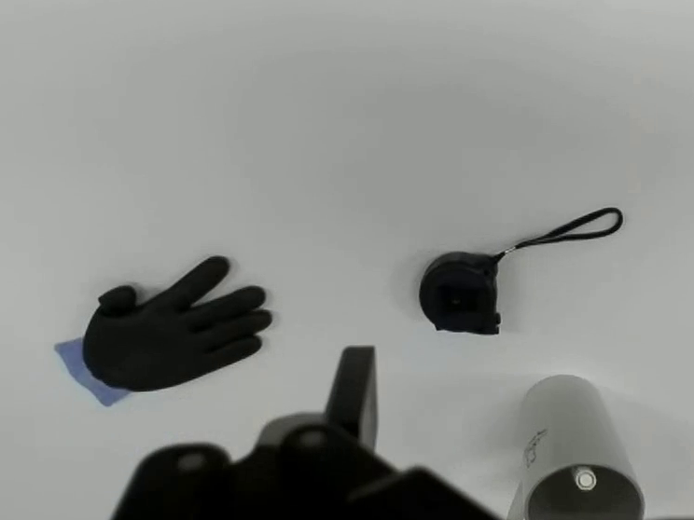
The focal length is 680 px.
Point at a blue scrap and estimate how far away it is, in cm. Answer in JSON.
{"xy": [83, 376], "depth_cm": 60.4}
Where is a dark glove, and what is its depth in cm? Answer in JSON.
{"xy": [171, 332], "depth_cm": 56.5}
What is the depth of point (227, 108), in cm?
50.1
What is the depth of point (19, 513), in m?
0.683
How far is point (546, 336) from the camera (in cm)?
57.1
